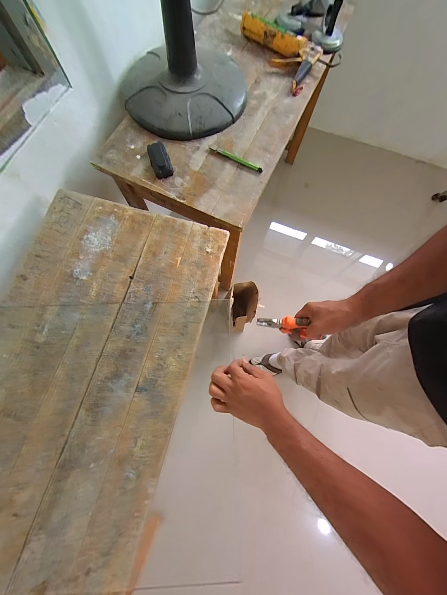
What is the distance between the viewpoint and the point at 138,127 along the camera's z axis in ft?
2.171

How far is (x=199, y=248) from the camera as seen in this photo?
0.552 metres

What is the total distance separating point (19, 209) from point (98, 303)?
1.202 ft

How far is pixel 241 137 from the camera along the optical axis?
0.676 meters

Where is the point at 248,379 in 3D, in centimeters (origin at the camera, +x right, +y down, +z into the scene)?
(4.5, 14.8, 39.6)

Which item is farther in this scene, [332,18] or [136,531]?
[332,18]

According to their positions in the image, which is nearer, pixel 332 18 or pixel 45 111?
pixel 45 111

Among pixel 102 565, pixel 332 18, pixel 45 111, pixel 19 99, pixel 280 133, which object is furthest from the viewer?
pixel 332 18

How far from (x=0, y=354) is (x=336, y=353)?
107.1 cm

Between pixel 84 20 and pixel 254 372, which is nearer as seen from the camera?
pixel 254 372

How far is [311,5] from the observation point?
906 millimetres

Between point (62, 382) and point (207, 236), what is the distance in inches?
18.11

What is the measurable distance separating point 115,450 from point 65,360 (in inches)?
8.40

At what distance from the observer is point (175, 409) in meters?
0.456

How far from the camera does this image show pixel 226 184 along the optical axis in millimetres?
627

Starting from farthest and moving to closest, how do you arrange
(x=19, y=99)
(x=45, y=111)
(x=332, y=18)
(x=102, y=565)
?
1. (x=332, y=18)
2. (x=45, y=111)
3. (x=19, y=99)
4. (x=102, y=565)

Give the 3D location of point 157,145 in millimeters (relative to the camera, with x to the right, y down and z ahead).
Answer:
(-186, -428, 619)

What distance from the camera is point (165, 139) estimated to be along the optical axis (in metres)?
0.653

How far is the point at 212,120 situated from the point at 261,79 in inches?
12.55

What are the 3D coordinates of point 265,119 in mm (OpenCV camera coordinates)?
(133, -571, 704)

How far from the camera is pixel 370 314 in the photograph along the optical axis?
392 millimetres

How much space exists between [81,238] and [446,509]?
2.255 metres

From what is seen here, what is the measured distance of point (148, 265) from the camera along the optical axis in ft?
1.752
